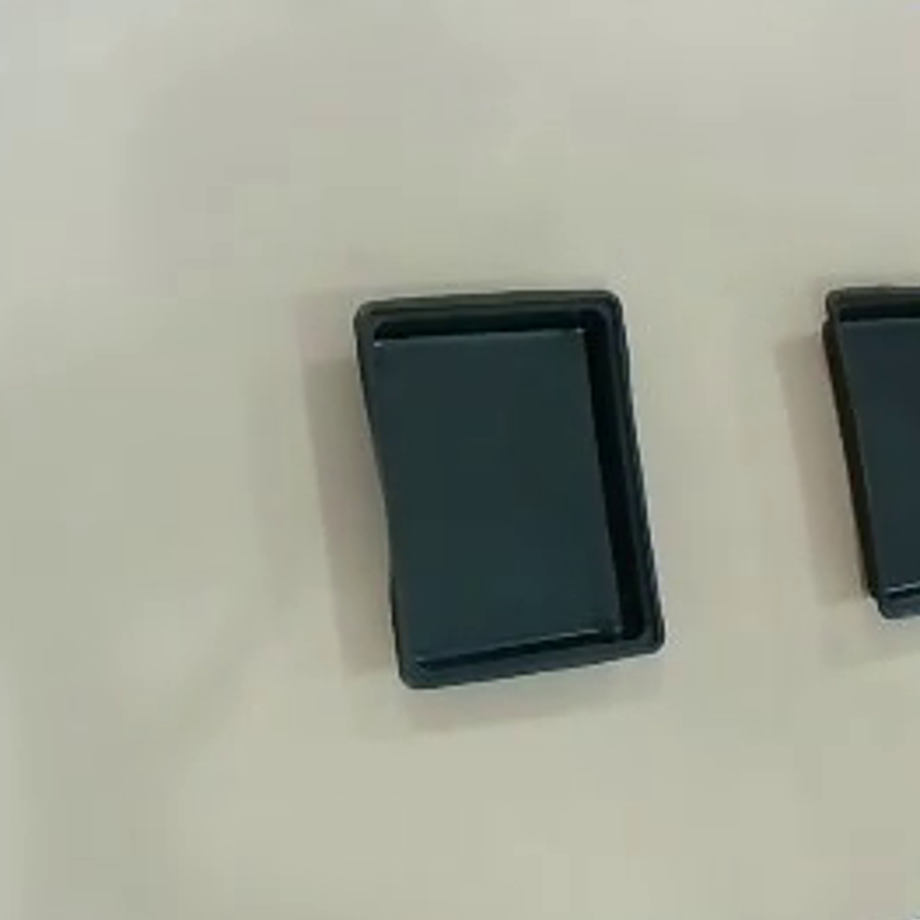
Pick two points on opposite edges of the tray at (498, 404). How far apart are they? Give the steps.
Real size ≈ 13.1 cm
Edge pixels: (383, 497), (636, 464)
Size in the image = √((636 − 383)² + (497 − 464)²) = 255 px
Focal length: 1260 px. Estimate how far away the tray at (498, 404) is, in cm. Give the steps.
Depth = focal length × real size / size in the image = 1260 × 13.1 / 255 = 64.7 cm
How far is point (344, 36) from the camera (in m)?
0.609
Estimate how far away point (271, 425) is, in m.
0.597
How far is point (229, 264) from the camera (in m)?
0.588
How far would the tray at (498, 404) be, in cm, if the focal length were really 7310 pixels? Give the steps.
Depth = focal length × real size / size in the image = 7310 × 13.1 / 255 = 375.5 cm
